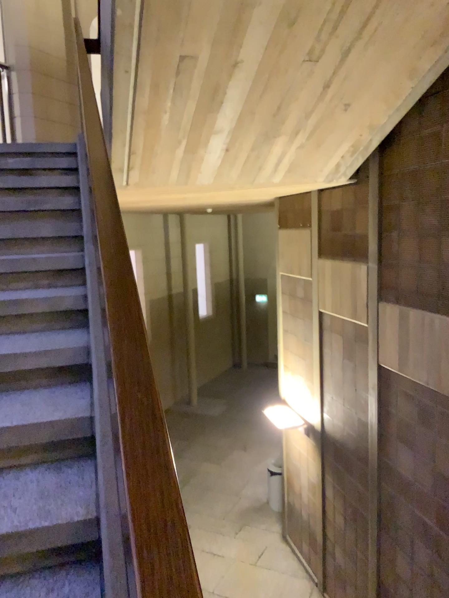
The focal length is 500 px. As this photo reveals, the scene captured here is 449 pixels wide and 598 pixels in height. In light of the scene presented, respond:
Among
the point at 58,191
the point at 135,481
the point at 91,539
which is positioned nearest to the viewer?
the point at 135,481

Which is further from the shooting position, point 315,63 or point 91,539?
point 315,63

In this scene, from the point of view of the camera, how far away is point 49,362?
6.13ft

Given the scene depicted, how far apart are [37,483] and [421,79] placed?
340cm

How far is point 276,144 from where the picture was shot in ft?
13.1

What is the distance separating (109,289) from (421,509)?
168 inches

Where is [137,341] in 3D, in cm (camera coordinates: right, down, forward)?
(-10, 6, 58)

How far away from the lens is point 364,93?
3.48 m

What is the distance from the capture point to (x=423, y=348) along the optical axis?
12.8 feet

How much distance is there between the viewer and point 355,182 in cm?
471

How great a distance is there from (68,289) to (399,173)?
9.82ft

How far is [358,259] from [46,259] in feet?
10.4

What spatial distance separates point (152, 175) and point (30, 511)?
3307mm

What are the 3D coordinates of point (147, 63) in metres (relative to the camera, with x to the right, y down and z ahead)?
(-0.44, -1.33, 2.91)

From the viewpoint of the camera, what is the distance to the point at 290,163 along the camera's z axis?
438cm

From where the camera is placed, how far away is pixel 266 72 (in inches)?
124

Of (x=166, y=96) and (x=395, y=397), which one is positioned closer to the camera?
(x=166, y=96)

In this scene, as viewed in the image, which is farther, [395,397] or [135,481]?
[395,397]

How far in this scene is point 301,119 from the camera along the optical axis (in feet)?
12.0

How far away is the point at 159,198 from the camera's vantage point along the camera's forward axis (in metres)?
4.99

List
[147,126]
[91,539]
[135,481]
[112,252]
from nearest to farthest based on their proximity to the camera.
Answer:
[135,481], [112,252], [91,539], [147,126]

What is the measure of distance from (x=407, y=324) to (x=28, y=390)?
319 centimetres

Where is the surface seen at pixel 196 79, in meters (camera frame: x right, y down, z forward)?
(-0.17, -1.32, 3.10)
